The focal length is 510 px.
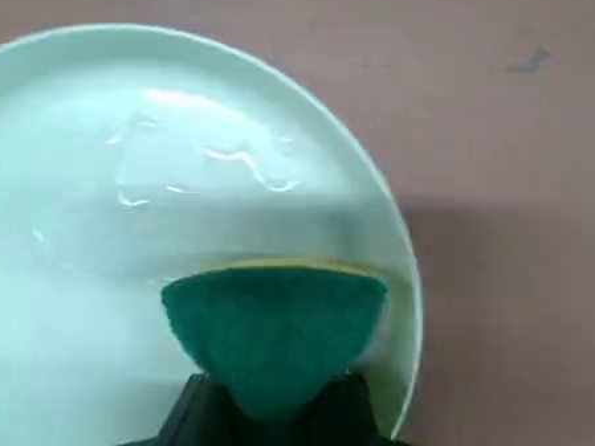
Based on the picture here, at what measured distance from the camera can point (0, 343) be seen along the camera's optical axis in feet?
0.582

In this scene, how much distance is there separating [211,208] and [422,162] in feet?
0.234

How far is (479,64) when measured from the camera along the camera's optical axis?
0.165 m

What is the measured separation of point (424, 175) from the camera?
0.170m

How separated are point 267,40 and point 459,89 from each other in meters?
0.064

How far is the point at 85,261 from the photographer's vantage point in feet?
0.572

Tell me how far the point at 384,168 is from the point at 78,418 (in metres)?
0.138

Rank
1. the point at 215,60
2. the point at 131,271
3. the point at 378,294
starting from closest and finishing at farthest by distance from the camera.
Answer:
the point at 378,294, the point at 215,60, the point at 131,271

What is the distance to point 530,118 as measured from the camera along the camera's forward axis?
167 millimetres

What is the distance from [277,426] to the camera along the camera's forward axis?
0.415ft

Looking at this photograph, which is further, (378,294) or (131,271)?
(131,271)

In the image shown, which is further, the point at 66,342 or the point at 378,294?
the point at 66,342

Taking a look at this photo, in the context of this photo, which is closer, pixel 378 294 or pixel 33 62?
pixel 378 294

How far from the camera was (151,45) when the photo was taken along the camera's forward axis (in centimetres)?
15.4

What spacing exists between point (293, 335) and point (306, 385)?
0.013m

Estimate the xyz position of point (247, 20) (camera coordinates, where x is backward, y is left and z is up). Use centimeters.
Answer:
(-16.7, 1.6, 6.5)

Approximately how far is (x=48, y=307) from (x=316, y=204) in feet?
0.322

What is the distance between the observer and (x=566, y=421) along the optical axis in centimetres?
17.8

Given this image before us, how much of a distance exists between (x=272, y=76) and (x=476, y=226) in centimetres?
8.3

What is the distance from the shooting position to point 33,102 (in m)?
0.166

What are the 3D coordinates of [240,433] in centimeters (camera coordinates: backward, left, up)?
(-12.7, 1.4, -5.3)

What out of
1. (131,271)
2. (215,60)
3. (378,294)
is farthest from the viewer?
(131,271)

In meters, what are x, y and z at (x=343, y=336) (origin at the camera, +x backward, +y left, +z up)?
(-0.128, -0.012, -0.029)
